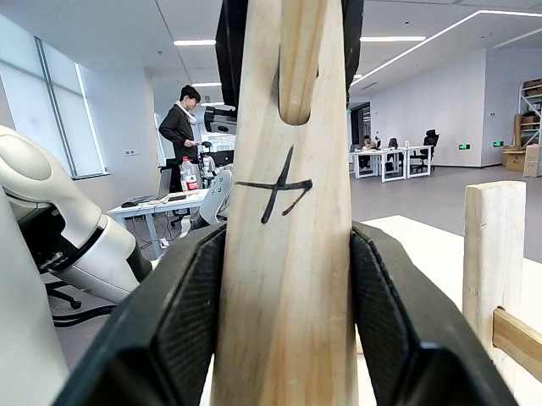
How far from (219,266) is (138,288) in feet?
0.083

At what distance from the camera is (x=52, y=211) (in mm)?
264

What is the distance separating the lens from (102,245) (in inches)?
11.78

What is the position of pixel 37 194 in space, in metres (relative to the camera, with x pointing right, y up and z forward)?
(-0.239, 0.020, 0.251)

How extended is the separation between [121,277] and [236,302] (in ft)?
0.997

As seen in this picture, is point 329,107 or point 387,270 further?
point 329,107

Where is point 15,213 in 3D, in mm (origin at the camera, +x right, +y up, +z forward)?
(-247, 1, 237)

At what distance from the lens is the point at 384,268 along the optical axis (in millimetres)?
64

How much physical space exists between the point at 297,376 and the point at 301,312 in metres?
0.018

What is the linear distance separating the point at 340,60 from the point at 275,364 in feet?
0.326

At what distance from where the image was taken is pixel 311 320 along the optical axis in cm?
7.5

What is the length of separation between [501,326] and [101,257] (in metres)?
0.385

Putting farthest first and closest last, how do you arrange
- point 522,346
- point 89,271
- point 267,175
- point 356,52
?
point 89,271 > point 522,346 > point 356,52 > point 267,175

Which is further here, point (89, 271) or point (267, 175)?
point (89, 271)

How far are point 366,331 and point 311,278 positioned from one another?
0.067 ft

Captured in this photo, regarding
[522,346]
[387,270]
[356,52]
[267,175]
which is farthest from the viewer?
[522,346]

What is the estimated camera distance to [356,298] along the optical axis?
0.079 metres

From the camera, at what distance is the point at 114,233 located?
1.037ft

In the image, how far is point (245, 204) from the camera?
83mm

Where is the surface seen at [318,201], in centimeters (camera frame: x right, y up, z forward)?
(1.2, 0.4, 8.2)

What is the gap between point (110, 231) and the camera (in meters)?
0.312

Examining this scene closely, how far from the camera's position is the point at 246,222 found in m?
0.082

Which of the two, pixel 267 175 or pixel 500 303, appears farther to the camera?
pixel 500 303
